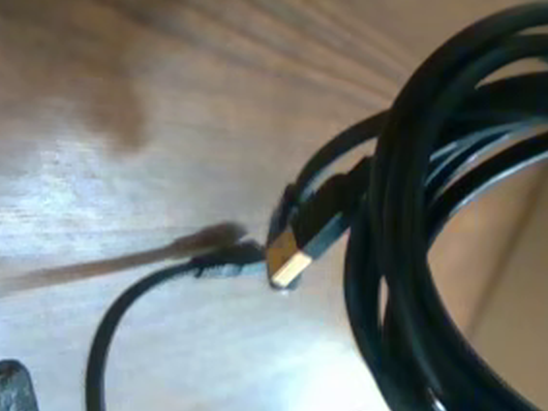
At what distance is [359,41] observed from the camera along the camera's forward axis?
0.957 feet

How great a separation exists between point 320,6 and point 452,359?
16.5cm

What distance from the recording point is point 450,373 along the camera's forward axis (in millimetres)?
140

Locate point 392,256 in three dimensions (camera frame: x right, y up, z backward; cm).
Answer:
(2.6, -1.1, -13.8)

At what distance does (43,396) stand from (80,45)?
131 millimetres

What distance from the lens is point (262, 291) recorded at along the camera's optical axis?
33.4 cm

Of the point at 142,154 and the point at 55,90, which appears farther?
the point at 142,154

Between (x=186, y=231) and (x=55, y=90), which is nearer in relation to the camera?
(x=55, y=90)

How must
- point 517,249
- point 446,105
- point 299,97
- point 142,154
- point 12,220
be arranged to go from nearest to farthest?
1. point 446,105
2. point 12,220
3. point 142,154
4. point 299,97
5. point 517,249

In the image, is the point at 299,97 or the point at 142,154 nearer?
the point at 142,154

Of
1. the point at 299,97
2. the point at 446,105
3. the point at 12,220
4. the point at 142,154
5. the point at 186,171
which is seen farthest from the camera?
the point at 299,97

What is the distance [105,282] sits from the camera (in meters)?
0.23

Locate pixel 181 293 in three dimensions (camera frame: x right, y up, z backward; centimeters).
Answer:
(-3.8, -3.7, -27.6)

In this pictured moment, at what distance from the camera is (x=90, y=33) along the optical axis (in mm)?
180

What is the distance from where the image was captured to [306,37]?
0.26 meters

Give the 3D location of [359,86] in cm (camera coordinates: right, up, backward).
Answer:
(4.3, 6.0, -31.2)

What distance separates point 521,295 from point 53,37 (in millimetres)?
830

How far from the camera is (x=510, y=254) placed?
877mm

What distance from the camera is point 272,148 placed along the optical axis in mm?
278

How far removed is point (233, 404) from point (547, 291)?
631mm

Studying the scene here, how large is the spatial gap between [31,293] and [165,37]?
0.09 metres

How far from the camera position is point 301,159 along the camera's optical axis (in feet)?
0.99

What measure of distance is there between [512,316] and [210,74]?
0.77 metres
